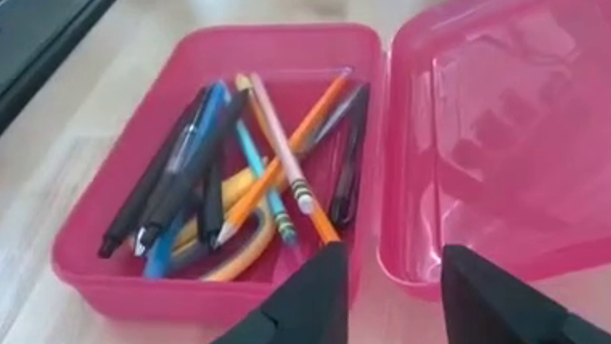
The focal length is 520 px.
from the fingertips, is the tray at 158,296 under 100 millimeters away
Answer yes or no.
No.

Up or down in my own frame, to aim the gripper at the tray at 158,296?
Down.

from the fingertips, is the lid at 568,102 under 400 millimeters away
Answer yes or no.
Yes.

